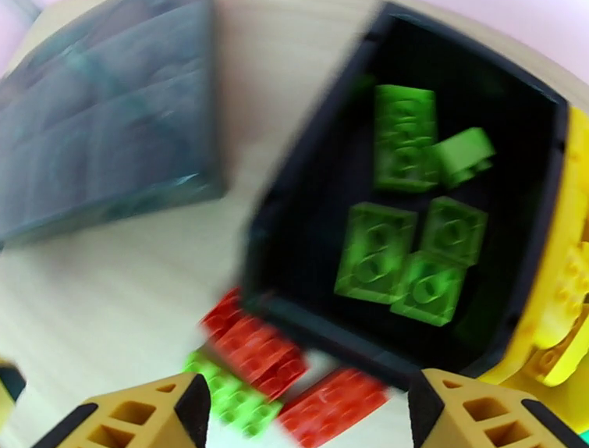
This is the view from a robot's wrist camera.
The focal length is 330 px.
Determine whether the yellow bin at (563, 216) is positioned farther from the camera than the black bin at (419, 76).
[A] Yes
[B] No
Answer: B
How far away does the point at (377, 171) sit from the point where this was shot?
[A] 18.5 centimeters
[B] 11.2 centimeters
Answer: A
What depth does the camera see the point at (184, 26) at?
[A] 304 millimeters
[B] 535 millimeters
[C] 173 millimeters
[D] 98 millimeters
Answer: C
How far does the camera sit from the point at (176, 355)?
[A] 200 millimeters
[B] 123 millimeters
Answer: A
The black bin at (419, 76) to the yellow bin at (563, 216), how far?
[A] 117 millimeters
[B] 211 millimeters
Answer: A
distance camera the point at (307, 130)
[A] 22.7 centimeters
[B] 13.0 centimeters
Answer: B
